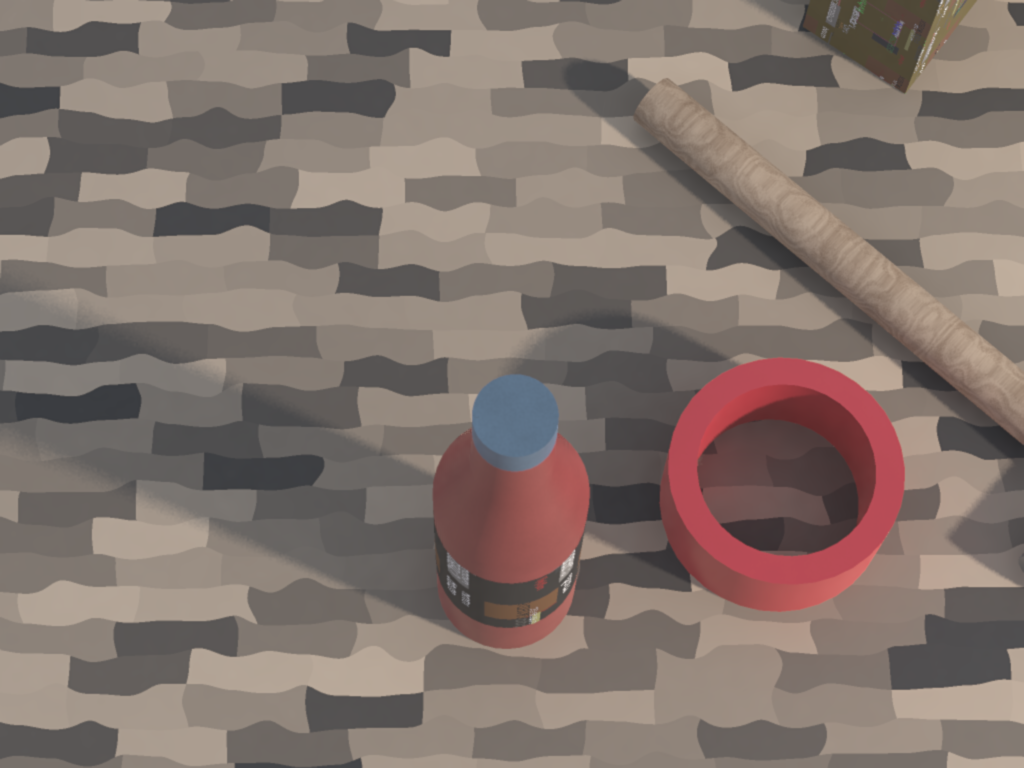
Calculate the distance from the bottle at x=509, y=517 to point x=689, y=169. (in meters) Just the number.
Answer:
0.29
Checking: how far is point x=2, y=586 from my camera right now? (in meters) Just the number.
Answer:
1.03
What's the z-distance of the bottle at x=509, y=517 from the camera? (in meters) Just the number.
Answer:
0.87
Need depth of point x=454, y=584 from the camera. (in meters) Just the number.
Answer:
0.96
So is point x=292, y=477 further from the camera than 1.4 m, would you say?
Answer:
No
please estimate depth for point x=695, y=539
(in meters) Just the number.
Answer:
0.99
what depth is point x=689, y=169 at
(in meters) Just the number.
Answer:
1.10
